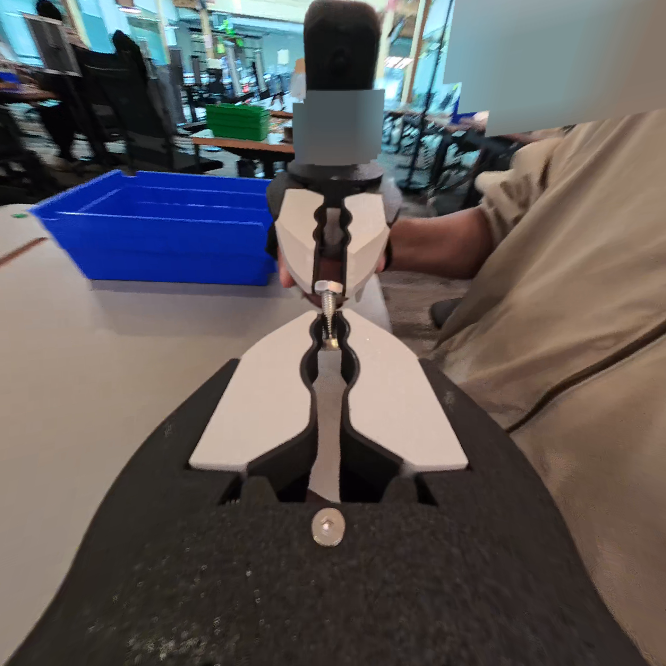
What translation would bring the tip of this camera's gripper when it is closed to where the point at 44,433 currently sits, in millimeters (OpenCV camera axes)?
(-248, 96, 98)

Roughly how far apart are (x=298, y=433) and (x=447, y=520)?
36mm

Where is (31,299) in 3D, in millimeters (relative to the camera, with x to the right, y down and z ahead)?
(-398, -44, 369)

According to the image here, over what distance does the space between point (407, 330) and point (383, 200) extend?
4.540 feet

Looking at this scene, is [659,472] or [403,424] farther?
[659,472]

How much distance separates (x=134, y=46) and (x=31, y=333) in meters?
2.246

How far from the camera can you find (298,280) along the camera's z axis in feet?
0.485

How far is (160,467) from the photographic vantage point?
6.2cm

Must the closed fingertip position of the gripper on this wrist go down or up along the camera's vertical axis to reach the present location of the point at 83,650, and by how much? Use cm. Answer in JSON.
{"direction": "down", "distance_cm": 5.1}

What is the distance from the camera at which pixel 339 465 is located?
0.238 m

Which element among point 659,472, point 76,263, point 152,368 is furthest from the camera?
point 76,263

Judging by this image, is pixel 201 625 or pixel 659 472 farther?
pixel 659 472

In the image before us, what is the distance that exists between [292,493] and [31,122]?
22.110 ft

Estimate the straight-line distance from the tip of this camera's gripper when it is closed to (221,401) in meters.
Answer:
0.077

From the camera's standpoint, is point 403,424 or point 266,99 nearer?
point 403,424

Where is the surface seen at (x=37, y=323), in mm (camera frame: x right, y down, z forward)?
(-358, -12, 339)

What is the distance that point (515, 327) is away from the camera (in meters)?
0.299

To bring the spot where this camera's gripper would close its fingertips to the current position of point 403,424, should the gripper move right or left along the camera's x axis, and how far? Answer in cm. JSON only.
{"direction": "right", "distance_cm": 1.9}

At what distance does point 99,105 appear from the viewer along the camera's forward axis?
2.632 m

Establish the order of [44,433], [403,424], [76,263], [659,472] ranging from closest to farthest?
1. [403,424]
2. [659,472]
3. [44,433]
4. [76,263]

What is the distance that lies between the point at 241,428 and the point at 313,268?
9.2 centimetres

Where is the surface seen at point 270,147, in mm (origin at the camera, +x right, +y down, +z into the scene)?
(-322, -951, 1431)

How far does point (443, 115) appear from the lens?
10.420 ft

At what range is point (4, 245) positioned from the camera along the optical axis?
0.466 metres

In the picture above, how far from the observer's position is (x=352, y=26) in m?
0.157

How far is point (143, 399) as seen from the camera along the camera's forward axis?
273 mm

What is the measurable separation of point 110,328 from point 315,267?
0.331 m
